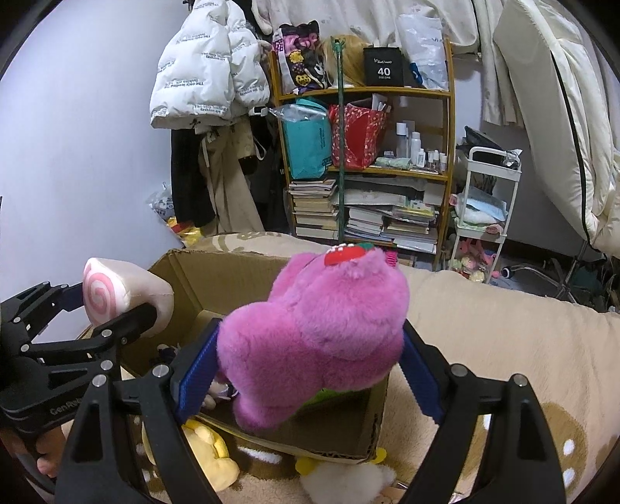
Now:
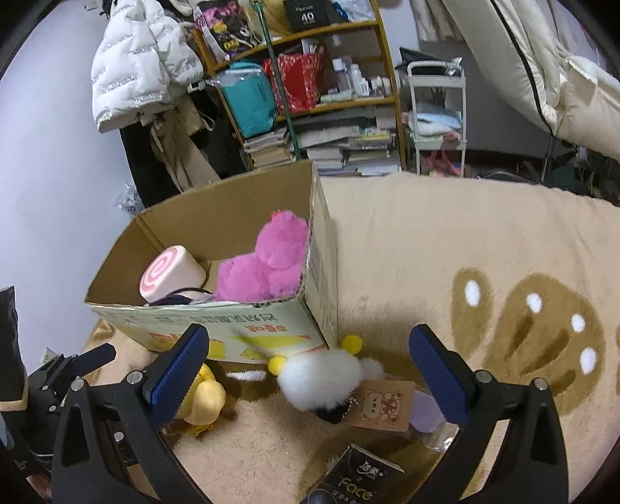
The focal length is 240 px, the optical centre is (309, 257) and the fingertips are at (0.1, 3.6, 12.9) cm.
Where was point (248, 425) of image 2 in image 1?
[253, 499]
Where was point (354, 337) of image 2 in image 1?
[381, 449]
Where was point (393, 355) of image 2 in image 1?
[407, 467]
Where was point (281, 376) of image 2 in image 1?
[306, 477]
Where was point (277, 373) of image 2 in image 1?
[302, 472]
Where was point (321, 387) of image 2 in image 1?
[346, 494]
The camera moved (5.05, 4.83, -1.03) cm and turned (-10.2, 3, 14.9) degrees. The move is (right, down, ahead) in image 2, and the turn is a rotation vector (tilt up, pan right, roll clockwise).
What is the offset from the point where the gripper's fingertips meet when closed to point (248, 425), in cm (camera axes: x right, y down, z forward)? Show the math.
Same point in image 1: (253, 499)
Lens distortion: too large to triangulate
Estimated depth: about 16.9 cm
Right of the camera: about -5.3 cm
Down from the camera: about 14.8 cm
Offset = (right, down, depth) - fingertips = (-5.3, 14.8, 16.9) - (0.1, 3.6, 12.9) = (-5.4, 11.2, 4.0) cm
Would the fingertips close on that exact spot? no
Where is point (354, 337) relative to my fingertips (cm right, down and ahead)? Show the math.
Same point in image 1: (381, 449)
Lens distortion: too large to triangulate
Estimated depth: about 18.0 cm
Right of the camera: about 3.6 cm
Down from the camera: about 6.3 cm
Offset = (right, down, depth) - fingertips = (3.6, 6.3, 18.0) - (0.1, 3.6, 12.9) = (3.5, 2.7, 5.1) cm
Would the fingertips close on that exact spot? no
